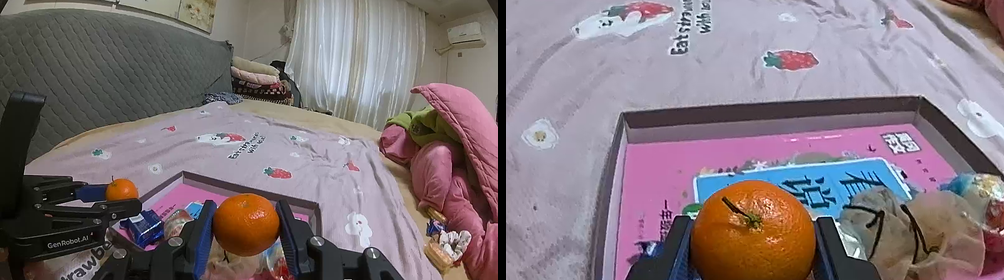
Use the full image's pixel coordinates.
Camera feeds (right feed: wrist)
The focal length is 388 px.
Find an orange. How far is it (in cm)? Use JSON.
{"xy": [755, 249], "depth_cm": 9.8}
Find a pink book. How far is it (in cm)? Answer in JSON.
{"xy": [663, 180], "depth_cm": 30.1}
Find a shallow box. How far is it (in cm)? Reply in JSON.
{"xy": [763, 110], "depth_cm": 35.7}
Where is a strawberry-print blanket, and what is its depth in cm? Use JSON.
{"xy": [512, 136], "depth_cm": 30.6}
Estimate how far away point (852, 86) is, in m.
0.463
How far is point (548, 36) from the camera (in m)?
0.485
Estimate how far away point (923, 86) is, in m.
0.472
